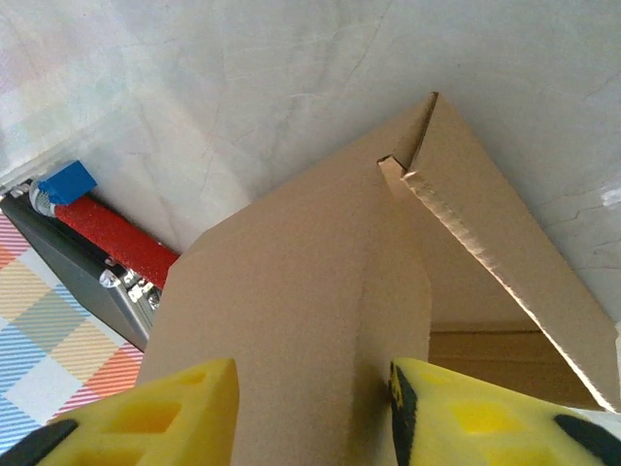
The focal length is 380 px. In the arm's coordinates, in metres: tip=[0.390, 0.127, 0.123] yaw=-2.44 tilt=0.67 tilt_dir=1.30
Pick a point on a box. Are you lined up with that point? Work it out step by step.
Box: pixel (320, 283)
Where the gripper would land if lowered straight down: (338, 338)
Error right in the image ≈ -0.015 m
Error up in the image ≈ -0.005 m (as if seen from straight overhead; perspective puts the point's pixel above the landing spot)
Image right, in the arm's axes = (cos(yaw), sin(yaw)) = (cos(-2.44), sin(-2.44)) = (-0.764, -0.645)
Image up, in the arm's axes = (-sin(yaw), cos(yaw)) = (0.645, -0.764)
Move = error right × image right + error up × image up = -0.015 × (-0.764, -0.645) + (-0.005) × (0.645, -0.764) = (0.008, 0.013) m
Target = tip + move = (0.390, 0.127) + (0.008, 0.013) = (0.398, 0.140) m
Length of the move = √(0.008² + 0.013²) = 0.015 m
Lined up (within 0.02 m)? 0.015 < 0.02, so yes
